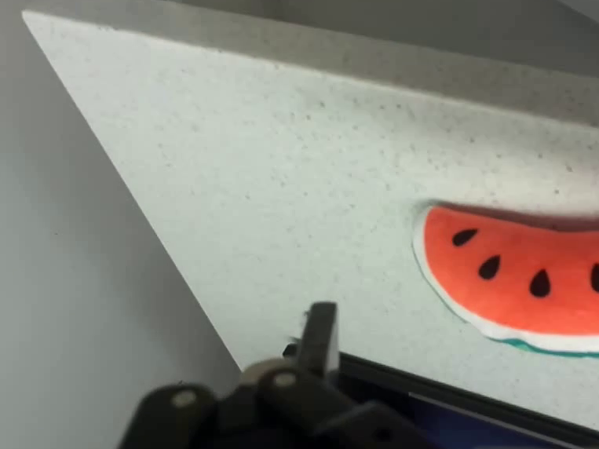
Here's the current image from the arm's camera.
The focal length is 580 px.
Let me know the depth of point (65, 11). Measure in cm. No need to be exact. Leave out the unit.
31
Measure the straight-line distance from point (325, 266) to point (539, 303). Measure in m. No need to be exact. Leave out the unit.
0.17
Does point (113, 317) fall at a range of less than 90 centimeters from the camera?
Yes.
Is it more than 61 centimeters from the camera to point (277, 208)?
No.
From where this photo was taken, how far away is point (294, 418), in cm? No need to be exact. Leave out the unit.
10
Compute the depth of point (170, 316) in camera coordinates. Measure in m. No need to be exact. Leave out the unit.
0.63
